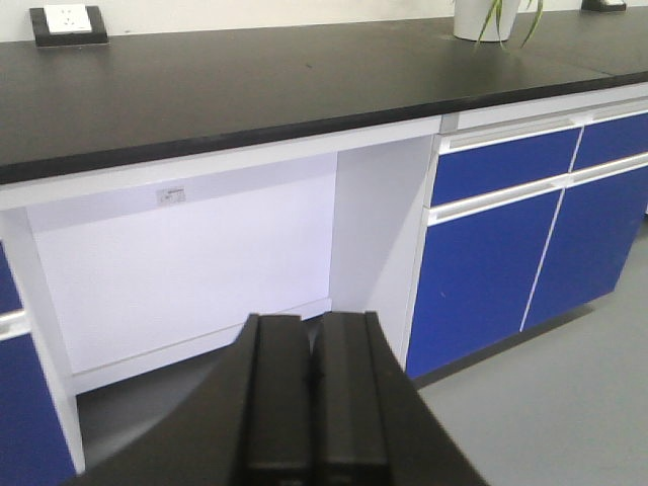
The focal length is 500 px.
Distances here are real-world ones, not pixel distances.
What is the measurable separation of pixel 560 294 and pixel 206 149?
108.8 centimetres

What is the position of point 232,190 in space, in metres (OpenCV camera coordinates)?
(-0.183, -0.067, 1.133)

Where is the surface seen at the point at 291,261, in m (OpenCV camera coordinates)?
(-0.057, 0.110, 1.312)

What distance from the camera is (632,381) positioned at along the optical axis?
1.302 metres

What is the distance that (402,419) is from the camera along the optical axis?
0.266 feet

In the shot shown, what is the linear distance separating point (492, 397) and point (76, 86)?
1.150 meters

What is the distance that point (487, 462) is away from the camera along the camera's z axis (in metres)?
1.089

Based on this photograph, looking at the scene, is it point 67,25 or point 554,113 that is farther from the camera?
point 67,25

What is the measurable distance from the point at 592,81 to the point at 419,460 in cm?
109.2

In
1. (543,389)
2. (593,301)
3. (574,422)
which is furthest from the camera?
(593,301)

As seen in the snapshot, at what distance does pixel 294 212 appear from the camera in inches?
48.85

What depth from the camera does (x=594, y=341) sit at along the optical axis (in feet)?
4.677

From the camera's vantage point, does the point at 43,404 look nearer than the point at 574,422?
Yes

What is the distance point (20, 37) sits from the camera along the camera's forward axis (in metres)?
1.137

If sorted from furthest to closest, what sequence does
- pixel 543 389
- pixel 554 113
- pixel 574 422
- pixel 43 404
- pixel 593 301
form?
1. pixel 593 301
2. pixel 543 389
3. pixel 574 422
4. pixel 554 113
5. pixel 43 404

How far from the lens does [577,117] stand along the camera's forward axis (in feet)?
3.417

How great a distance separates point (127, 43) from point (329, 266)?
752mm

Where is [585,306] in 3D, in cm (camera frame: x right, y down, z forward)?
(85.0, 26.8, 156.3)

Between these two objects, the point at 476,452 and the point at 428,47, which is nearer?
the point at 476,452

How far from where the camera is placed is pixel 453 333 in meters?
1.182

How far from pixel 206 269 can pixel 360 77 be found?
580mm

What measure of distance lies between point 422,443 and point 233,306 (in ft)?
4.093

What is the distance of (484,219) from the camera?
3.438 feet
